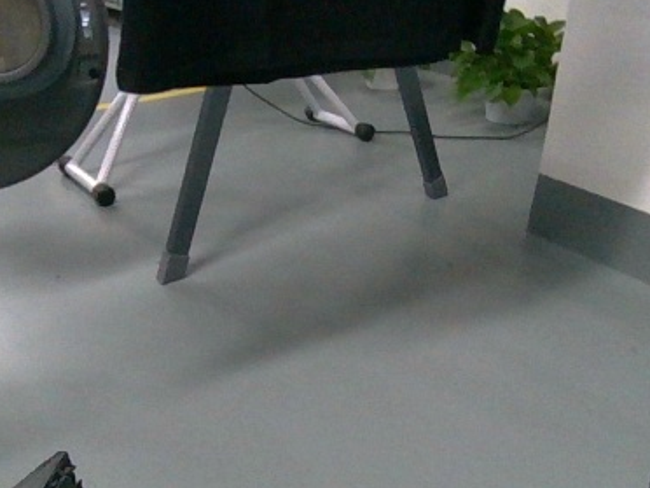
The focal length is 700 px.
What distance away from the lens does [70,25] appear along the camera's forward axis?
2.560 ft

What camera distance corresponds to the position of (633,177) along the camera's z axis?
1.274 m

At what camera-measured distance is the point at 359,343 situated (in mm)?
1055

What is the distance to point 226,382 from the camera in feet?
3.159

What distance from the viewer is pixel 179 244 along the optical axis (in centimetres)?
120.5
